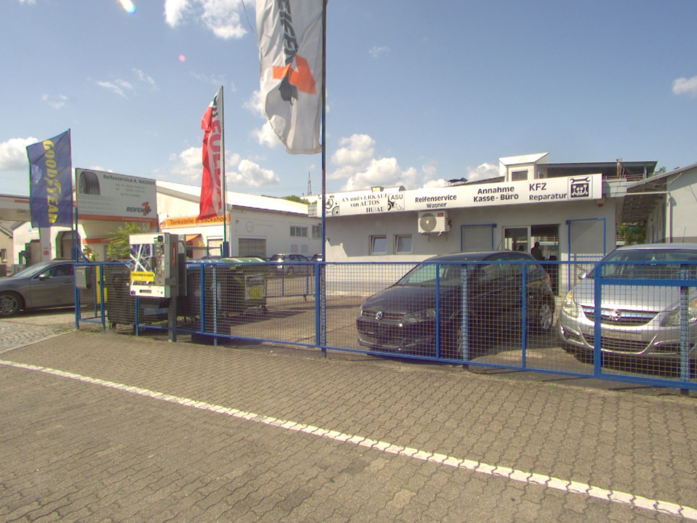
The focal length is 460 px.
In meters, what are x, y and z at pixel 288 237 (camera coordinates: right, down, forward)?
(-4.57, -1.78, 35.13)

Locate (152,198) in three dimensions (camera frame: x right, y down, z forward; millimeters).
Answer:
(-4670, -1432, 10892)

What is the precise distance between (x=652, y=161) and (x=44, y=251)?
72.7 m

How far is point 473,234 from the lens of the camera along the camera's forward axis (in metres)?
14.6

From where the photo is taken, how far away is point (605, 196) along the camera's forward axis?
12.7m

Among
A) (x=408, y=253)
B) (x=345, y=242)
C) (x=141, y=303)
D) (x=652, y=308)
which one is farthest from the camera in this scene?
(x=345, y=242)

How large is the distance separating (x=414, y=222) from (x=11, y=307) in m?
11.8

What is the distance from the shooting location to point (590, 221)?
12.9 m

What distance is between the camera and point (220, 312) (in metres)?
8.01

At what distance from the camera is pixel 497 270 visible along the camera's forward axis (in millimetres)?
5108

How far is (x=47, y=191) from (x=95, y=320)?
8.38 meters

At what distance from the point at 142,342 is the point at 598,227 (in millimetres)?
11770

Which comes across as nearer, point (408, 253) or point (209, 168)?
point (209, 168)

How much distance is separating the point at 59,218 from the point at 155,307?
1195cm

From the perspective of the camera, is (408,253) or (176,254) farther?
(408,253)

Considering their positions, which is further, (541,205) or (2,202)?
(2,202)

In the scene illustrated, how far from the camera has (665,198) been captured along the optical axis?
30000 millimetres

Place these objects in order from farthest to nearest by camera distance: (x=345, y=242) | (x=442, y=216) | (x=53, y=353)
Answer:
(x=345, y=242) > (x=442, y=216) > (x=53, y=353)

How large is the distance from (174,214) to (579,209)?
27275mm

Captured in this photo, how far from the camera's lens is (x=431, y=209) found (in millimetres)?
14570

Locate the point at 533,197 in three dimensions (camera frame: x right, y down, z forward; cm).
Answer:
(519, -173, 1306)

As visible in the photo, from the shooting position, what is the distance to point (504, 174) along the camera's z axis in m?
75.8

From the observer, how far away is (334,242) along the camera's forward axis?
56.5 ft
